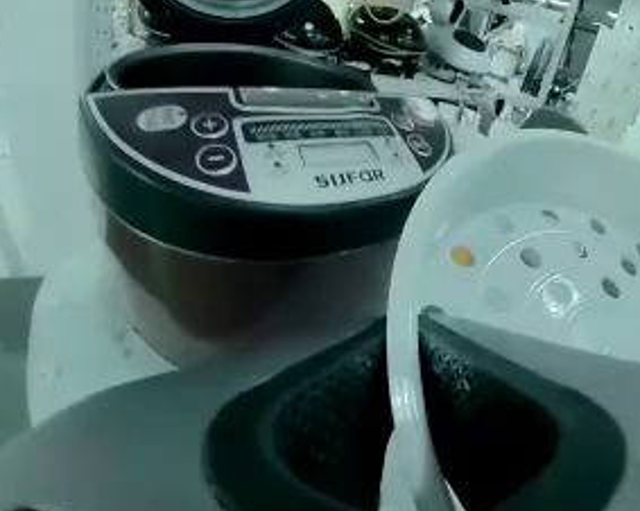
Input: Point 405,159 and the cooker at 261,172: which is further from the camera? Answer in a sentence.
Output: Point 405,159 is further away.
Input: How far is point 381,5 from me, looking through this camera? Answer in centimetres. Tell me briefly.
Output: About 108.0 cm from the camera.
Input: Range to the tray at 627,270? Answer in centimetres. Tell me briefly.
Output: 13.4 cm or so.
